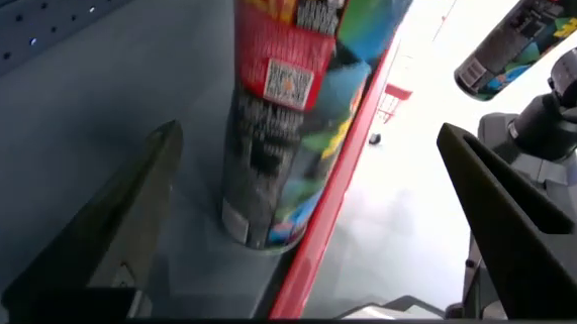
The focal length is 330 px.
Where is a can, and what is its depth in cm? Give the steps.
Pixel: (541, 22)
Endpoints: (514, 6), (557, 43)
Span in the image = sqrt((557 - 514)^2 + (43 - 6)^2) = 57 px
Real span ≈ 6.5 cm
Depth = focal length * real span / span in the image = 330 * 6.5 / 57 = 37.6 cm
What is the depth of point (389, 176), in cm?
145.4
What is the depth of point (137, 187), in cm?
9.1
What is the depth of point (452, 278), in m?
1.23
